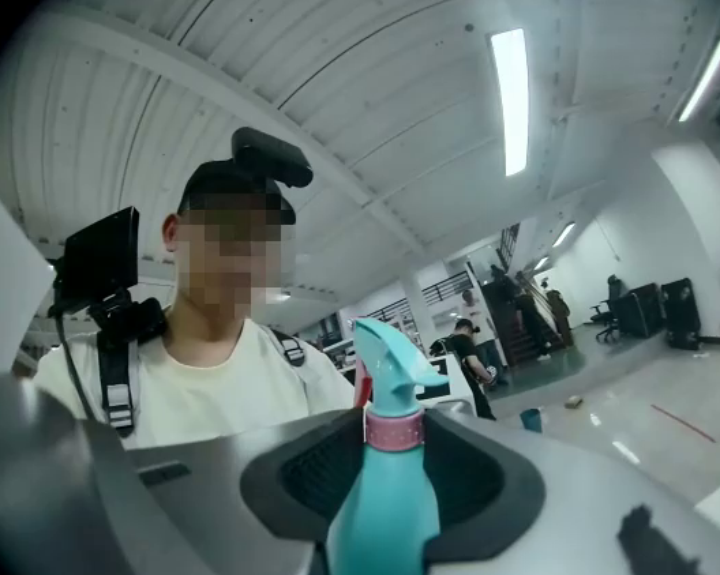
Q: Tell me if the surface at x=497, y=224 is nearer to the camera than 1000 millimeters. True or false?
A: False
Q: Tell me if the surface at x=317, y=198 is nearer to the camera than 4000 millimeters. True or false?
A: True
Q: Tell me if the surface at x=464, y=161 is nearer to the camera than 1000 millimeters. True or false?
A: False
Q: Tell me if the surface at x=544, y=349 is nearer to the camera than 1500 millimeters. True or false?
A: False
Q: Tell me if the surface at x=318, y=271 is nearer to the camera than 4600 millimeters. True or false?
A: True
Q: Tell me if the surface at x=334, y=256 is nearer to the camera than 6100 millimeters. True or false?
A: True
